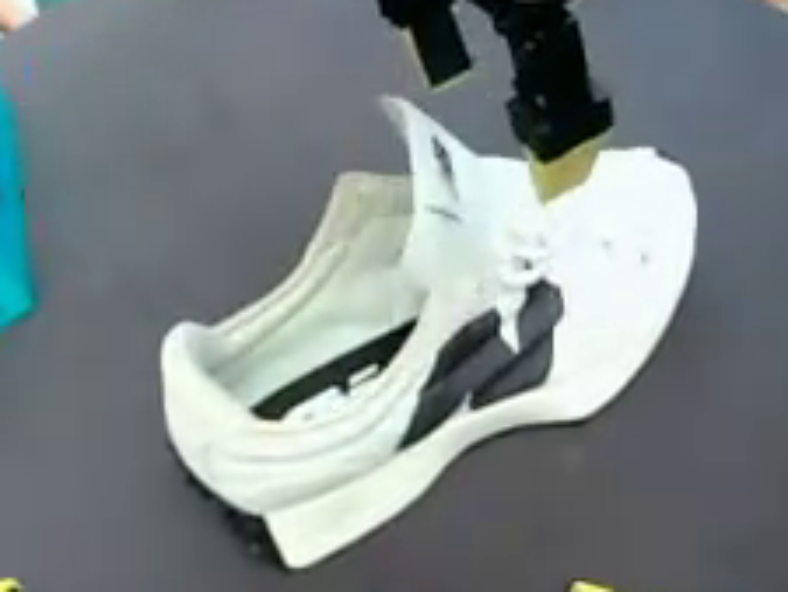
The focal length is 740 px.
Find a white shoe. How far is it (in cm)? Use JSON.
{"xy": [457, 313], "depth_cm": 28.7}
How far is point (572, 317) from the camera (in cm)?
31.4
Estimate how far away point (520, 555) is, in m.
0.305
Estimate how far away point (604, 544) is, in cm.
29.4
